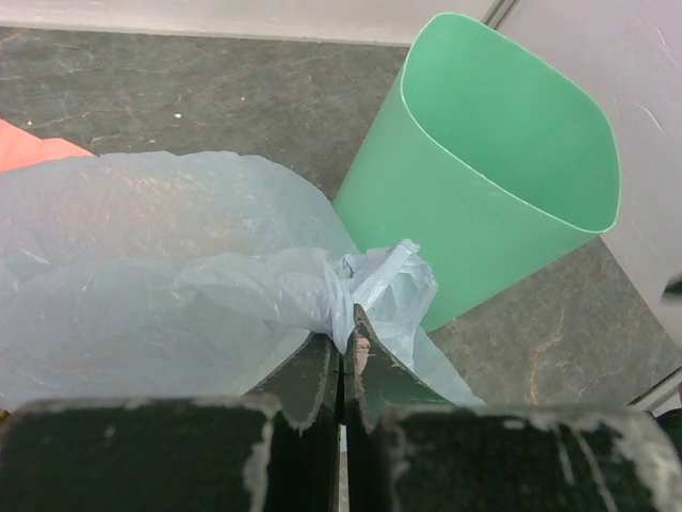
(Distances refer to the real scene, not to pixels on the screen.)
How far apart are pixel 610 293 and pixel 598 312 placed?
5.6cm

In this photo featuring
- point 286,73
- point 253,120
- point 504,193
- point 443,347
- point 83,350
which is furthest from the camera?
point 286,73

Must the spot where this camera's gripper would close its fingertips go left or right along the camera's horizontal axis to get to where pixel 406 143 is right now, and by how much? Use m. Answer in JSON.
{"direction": "right", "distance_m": 0.047}

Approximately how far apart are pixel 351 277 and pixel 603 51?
2.737ft

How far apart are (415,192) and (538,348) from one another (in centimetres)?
37.4

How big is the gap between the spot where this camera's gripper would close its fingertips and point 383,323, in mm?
21

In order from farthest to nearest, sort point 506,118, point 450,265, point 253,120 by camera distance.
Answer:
point 253,120, point 506,118, point 450,265

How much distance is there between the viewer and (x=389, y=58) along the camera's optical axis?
0.82m

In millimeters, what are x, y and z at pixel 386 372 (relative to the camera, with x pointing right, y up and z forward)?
(9, -23, 90)

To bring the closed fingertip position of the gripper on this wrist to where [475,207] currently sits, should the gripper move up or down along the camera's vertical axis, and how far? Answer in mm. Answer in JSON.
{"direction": "up", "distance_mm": 54}

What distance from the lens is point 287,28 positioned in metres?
0.74

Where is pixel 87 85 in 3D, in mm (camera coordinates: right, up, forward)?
(-302, 203, 551)

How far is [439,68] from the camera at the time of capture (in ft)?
1.48

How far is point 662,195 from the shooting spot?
0.73 metres

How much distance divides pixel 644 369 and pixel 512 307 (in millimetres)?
240

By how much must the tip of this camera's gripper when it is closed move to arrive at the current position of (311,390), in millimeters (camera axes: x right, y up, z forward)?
(-6, -5, -68)

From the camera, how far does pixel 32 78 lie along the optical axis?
0.53 metres

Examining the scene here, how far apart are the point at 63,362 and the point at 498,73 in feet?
1.47

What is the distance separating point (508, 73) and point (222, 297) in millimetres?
406

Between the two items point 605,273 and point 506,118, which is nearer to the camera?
point 506,118

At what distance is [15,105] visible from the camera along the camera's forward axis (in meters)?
0.50

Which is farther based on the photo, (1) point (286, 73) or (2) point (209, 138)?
(1) point (286, 73)

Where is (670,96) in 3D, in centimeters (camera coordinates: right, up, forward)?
(51.4, 24.8, 70.1)

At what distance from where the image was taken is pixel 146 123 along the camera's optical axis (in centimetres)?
55.6

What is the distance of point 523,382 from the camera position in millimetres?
575

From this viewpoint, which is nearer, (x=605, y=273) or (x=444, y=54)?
(x=444, y=54)

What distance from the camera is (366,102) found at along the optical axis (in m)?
0.73
